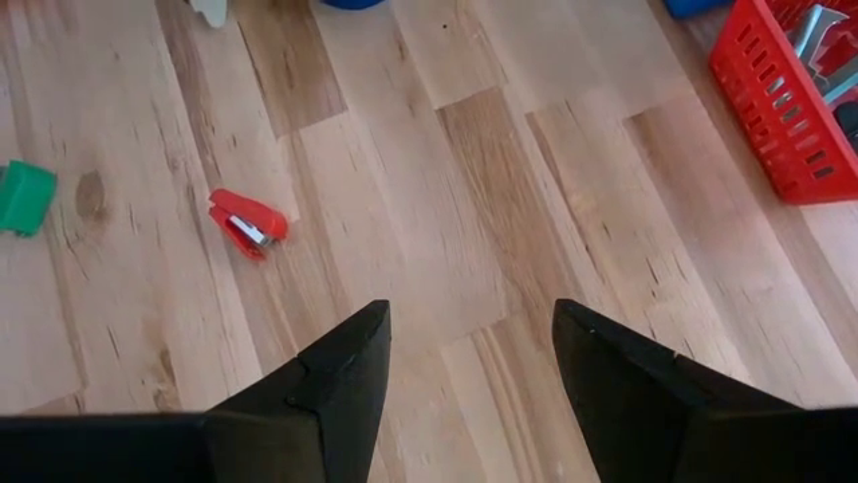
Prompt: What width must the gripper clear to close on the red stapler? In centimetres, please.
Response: 2.4 cm

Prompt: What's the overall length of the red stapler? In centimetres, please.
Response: 3.8 cm

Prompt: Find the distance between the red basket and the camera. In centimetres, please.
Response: 18.7 cm

